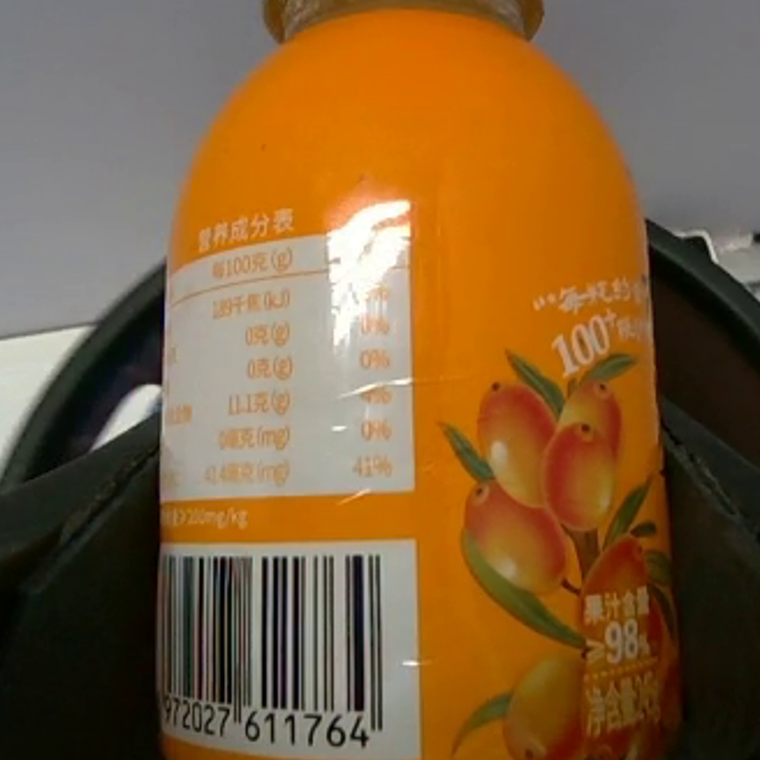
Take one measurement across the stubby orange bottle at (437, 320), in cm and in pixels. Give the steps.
Physical size ≈ 5.5 cm
Opposite edges: (167, 329), (649, 314)
Size in pixels = sqrt((649 - 167)^2 + (329 - 314)^2) = 482 px
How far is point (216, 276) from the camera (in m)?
0.099
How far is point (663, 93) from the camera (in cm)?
38.7
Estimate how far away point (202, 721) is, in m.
0.088
